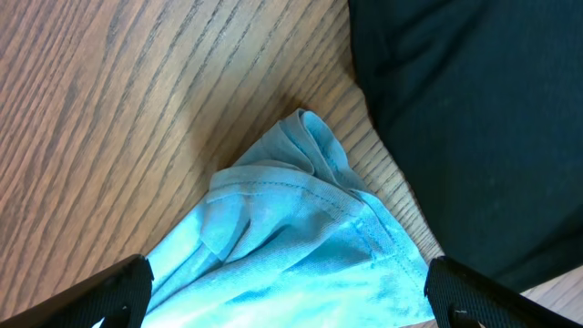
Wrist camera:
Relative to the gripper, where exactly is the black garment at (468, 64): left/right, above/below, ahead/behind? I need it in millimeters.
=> Move 100 mm to the right, 53 mm up and 101 mm forward.
